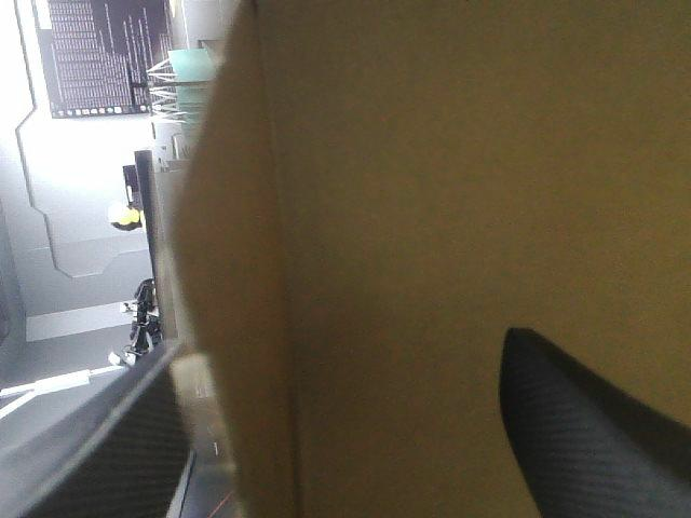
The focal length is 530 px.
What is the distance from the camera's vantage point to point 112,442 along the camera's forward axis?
8.2cm

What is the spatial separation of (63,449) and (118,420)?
0.010 meters

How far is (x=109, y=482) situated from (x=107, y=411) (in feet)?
0.034

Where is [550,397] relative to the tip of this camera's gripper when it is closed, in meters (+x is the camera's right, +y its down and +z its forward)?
(0.035, -0.002, -0.025)

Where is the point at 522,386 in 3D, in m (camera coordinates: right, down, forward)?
(0.036, 0.031, 0.107)

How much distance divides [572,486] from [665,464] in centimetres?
2.4

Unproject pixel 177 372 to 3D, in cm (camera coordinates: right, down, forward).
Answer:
(-3.3, 2.8, 10.8)

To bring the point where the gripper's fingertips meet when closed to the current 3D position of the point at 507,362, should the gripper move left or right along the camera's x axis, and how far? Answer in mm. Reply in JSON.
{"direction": "right", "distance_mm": 34}

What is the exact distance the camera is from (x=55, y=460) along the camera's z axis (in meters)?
0.072

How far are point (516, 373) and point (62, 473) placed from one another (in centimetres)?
8.2

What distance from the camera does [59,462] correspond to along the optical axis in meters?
0.071

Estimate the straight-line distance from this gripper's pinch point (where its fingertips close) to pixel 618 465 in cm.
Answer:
5.9

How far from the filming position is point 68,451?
74mm

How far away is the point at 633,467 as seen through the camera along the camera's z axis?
7.0cm

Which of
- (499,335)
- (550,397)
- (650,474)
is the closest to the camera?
(650,474)

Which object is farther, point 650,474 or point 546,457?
point 546,457

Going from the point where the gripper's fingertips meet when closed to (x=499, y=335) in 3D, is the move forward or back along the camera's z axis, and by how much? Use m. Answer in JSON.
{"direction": "forward", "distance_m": 0.053}

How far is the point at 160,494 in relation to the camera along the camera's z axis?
0.331 ft

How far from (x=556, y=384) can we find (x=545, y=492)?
0.87 inches

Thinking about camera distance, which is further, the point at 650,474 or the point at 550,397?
the point at 550,397

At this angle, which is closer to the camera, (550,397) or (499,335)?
(550,397)

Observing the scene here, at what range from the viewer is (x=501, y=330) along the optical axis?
17.3cm

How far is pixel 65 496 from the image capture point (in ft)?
0.222

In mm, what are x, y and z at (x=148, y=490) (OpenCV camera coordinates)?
(-34, 46, 95)

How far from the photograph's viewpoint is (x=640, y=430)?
7.7cm

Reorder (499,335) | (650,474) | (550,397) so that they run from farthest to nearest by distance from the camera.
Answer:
(499,335)
(550,397)
(650,474)
